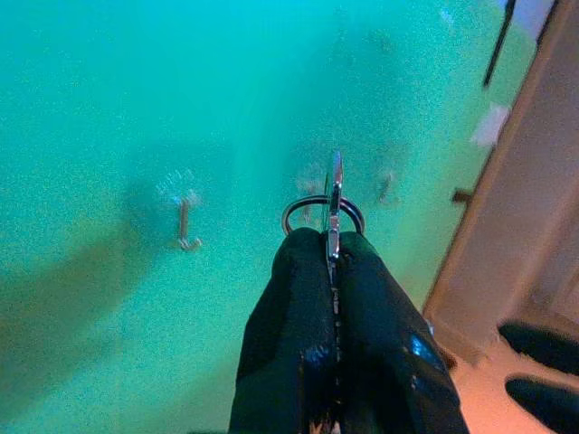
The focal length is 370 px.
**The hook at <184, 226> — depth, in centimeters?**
17.7 cm

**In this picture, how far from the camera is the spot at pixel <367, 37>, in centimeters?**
21.3 cm

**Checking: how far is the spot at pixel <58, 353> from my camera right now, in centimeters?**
15.8 cm

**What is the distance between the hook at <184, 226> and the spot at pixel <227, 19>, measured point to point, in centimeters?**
9.3 cm

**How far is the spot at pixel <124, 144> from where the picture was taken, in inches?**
5.5 in

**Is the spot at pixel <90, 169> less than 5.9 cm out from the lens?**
no

